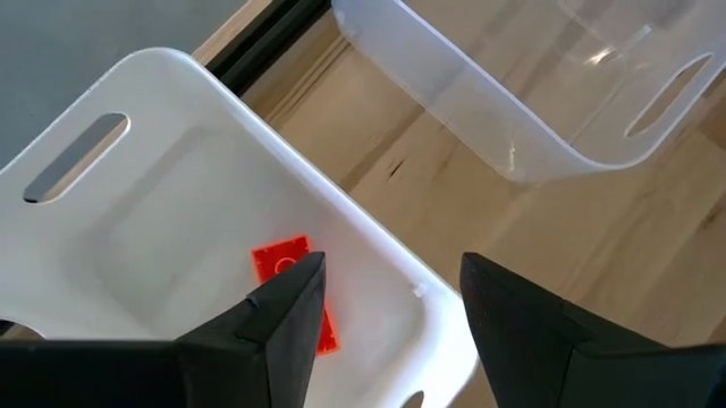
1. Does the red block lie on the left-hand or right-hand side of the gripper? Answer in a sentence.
Relative to the end effector, the red block falls on the left.
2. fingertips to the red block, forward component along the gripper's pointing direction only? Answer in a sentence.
The gripper's remaining advance to be level with the red block is 78 millimetres.
